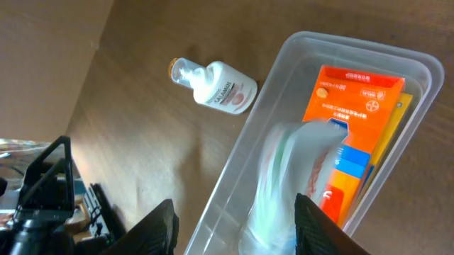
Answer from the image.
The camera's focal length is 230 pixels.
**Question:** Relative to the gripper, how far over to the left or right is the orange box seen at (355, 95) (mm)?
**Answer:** Right 115 millimeters

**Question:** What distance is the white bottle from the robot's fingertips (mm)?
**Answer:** 231 millimeters

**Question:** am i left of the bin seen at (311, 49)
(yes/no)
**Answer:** Yes

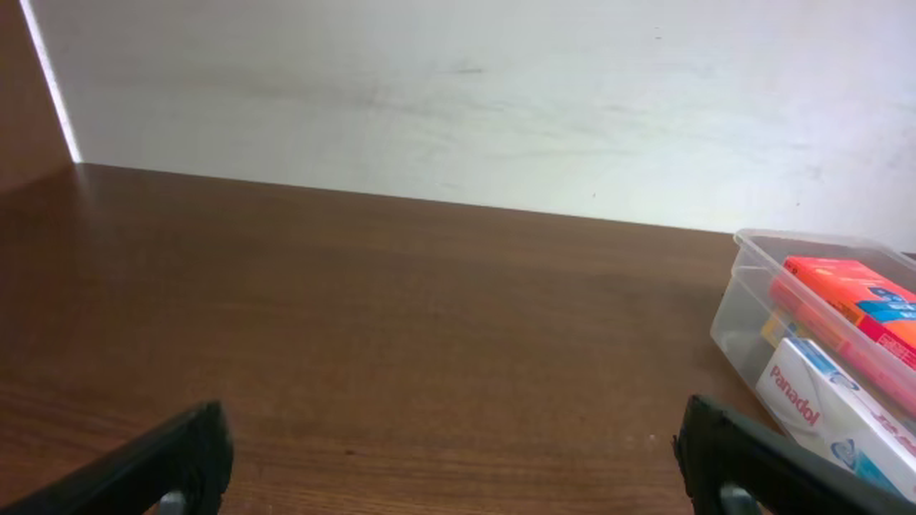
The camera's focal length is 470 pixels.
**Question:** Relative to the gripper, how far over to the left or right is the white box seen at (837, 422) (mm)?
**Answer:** Right 239 millimeters

